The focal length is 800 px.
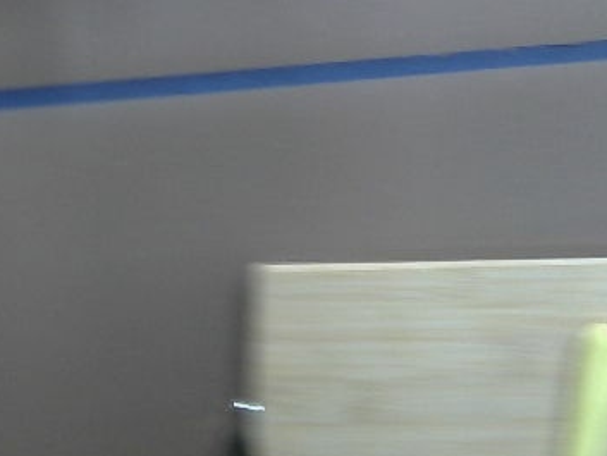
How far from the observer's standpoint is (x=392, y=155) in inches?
13.73

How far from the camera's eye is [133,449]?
1.134 feet

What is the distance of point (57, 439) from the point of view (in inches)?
13.59

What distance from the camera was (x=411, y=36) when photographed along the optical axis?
1.150 feet

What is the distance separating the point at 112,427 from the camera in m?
0.346

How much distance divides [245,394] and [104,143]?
0.412 feet

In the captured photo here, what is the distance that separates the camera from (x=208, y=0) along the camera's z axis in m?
0.349

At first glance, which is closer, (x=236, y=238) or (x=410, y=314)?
(x=410, y=314)

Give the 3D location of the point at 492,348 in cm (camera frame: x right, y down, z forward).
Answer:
(7.6, 4.8, 32.5)

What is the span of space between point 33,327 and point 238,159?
0.116 metres

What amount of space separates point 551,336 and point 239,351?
12.8cm

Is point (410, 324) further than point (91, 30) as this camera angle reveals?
No

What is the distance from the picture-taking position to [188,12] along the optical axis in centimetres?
34.9

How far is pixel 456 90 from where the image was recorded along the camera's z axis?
350 millimetres

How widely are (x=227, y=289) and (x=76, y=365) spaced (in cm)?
7.4

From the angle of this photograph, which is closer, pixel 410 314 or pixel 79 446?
pixel 410 314

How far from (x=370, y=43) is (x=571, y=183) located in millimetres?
105

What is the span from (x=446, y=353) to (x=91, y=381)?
5.98 inches

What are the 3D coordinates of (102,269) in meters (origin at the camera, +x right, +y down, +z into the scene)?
(-0.088, 0.018, 0.346)

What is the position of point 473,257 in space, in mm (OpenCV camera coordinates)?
(72, 12, 343)

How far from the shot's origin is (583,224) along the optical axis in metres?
0.349
